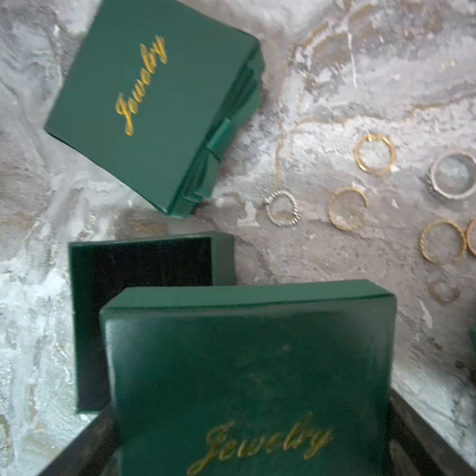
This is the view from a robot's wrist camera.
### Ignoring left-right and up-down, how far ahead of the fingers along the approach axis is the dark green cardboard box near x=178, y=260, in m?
0.052

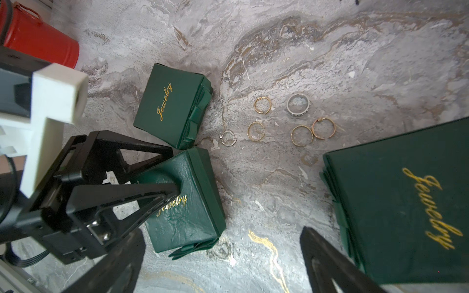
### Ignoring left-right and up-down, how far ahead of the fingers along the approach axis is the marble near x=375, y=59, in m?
0.107

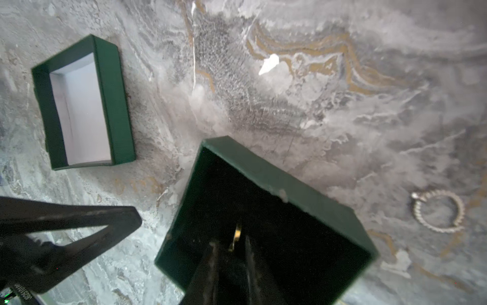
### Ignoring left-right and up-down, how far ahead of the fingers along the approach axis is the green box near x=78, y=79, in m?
0.102

